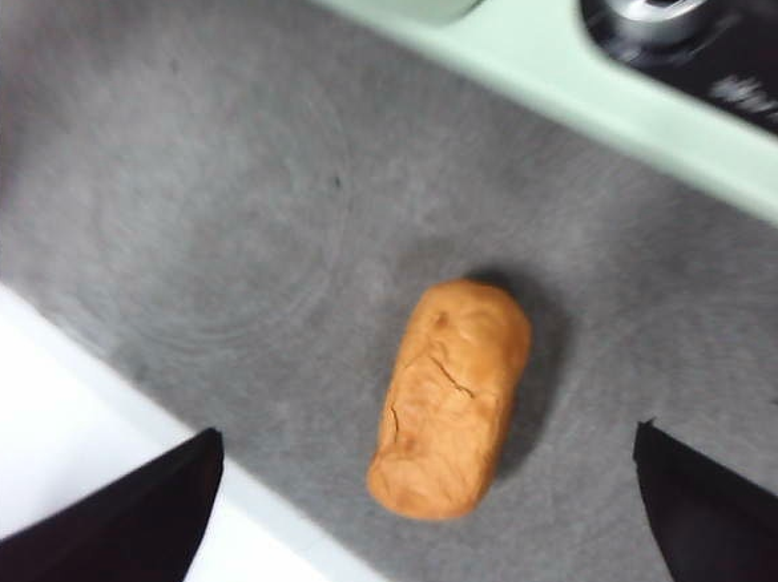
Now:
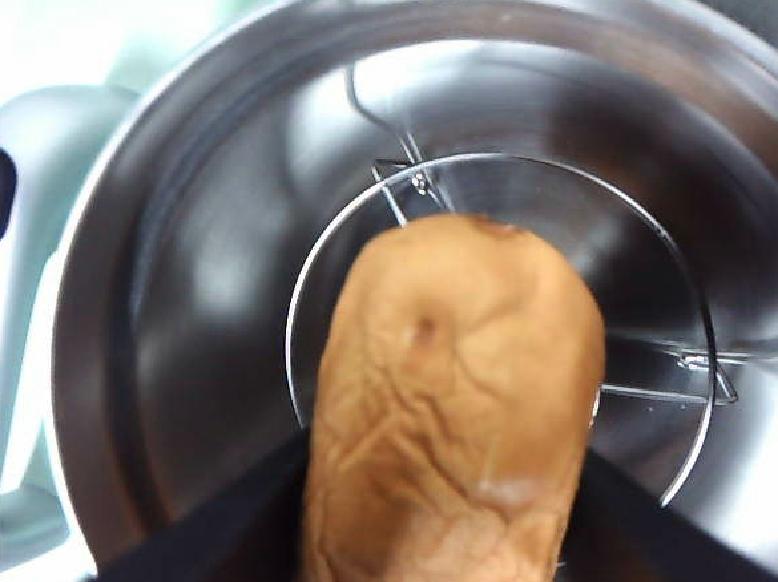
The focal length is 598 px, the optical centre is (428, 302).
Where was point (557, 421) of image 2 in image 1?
moved
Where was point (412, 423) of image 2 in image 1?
moved
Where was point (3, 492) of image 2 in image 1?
out of view
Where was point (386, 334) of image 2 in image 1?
moved
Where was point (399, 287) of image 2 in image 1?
moved
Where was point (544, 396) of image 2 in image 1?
moved
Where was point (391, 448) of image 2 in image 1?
moved
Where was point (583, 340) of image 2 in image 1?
moved
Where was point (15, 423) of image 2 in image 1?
out of view
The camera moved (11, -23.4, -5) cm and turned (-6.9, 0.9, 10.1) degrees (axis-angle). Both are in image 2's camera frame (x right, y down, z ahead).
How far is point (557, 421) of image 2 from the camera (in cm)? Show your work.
In image 1: it moved, so can't triangulate
Estimated depth ≈ 8.2 cm
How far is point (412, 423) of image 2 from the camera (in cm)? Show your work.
In image 1: it moved, so can't triangulate
Estimated depth ≈ 8.1 cm
